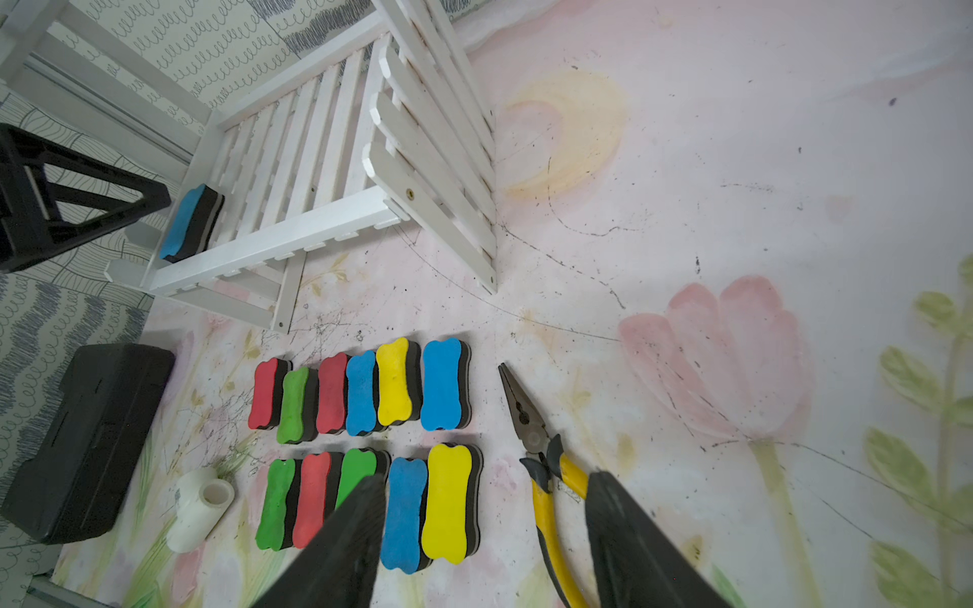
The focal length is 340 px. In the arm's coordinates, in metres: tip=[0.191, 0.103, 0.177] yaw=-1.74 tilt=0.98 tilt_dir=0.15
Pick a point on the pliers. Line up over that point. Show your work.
Pliers: pixel (545, 461)
Going straight down, the gripper lands at: (587, 480)
Gap right in the picture: about -0.026 m
Gap up in the picture: about 0.011 m
Picture right, in the arm's axes = (cos(yaw), sin(yaw)) = (cos(-1.74), sin(-1.74)) = (-0.168, -0.986)
Picture up, in the arm's axes = (-sin(yaw), cos(yaw)) = (0.986, -0.168)
Move = gap right * picture right + gap up * picture up = -0.026 * (-0.168, -0.986) + 0.011 * (0.986, -0.168) = (0.015, 0.024) m
Target = tip + move = (0.191, 0.103) + (0.015, 0.024) = (0.206, 0.127) m
Distance to move = sqrt(0.015^2 + 0.024^2) = 0.028 m
Lined up before the move (within 0.02 m)? 0.028 >= 0.02, so no
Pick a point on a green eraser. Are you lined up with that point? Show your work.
Green eraser: pixel (299, 406)
Going straight down, the gripper lands at: (587, 480)
Gap right in the picture: about -0.281 m
Gap up in the picture: about 0.059 m
Picture right, in the arm's axes = (cos(yaw), sin(yaw)) = (cos(-1.74), sin(-1.74)) = (-0.168, -0.986)
Picture up, in the arm's axes = (-sin(yaw), cos(yaw)) = (0.986, -0.168)
Move = gap right * picture right + gap up * picture up = -0.281 * (-0.168, -0.986) + 0.059 * (0.986, -0.168) = (0.105, 0.267) m
Target = tip + move = (0.191, 0.103) + (0.105, 0.267) = (0.296, 0.370) m
Distance to move = sqrt(0.105^2 + 0.267^2) = 0.287 m
Lined up (within 0.02 m)? 0.287 >= 0.02, so no
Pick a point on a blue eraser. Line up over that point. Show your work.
Blue eraser: pixel (403, 556)
Going straight down, the gripper lands at: (587, 480)
Gap right in the picture: about -0.137 m
Gap up in the picture: about -0.049 m
Picture right, in the arm's axes = (cos(yaw), sin(yaw)) = (cos(-1.74), sin(-1.74)) = (-0.168, -0.986)
Picture up, in the arm's axes = (-sin(yaw), cos(yaw)) = (0.986, -0.168)
Move = gap right * picture right + gap up * picture up = -0.137 * (-0.168, -0.986) + (-0.049) * (0.986, -0.168) = (-0.025, 0.143) m
Target = tip + move = (0.191, 0.103) + (-0.025, 0.143) = (0.166, 0.246) m
Distance to move = sqrt((-0.025)^2 + 0.143^2) = 0.145 m
Lined up before the move (within 0.02 m)? 0.145 >= 0.02, so no
